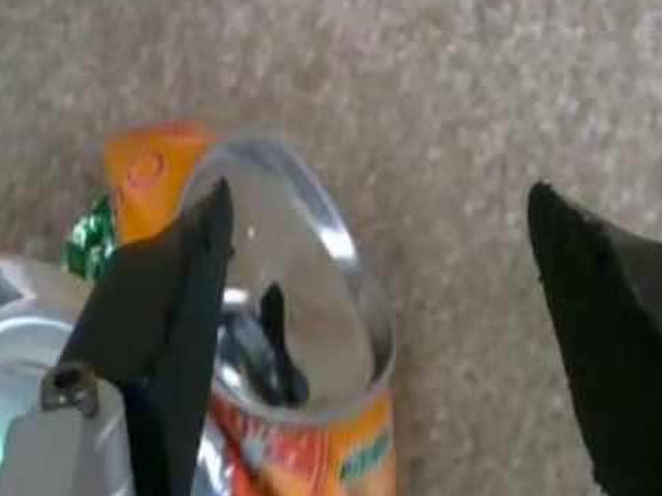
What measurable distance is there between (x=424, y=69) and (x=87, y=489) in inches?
5.53

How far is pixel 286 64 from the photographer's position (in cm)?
18.4

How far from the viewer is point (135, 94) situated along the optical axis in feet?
0.58

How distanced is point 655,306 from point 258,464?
0.07 m

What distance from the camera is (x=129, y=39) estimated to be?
0.18 metres

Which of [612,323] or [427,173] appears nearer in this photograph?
[612,323]

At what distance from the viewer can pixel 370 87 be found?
0.611ft

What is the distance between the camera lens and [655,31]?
0.20 metres

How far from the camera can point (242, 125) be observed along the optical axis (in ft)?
0.58

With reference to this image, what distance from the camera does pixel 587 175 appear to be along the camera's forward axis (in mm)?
188

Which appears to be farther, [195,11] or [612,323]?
[195,11]

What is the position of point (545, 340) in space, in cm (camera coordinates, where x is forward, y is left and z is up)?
(17.4, -5.5, -1.8)

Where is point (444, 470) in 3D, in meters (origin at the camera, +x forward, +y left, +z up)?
(0.162, -0.027, -0.040)

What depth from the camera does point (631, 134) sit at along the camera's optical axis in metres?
0.19

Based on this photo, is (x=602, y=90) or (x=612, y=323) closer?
(x=612, y=323)

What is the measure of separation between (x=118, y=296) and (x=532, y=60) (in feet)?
0.46

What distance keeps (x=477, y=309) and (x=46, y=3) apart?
12.8cm
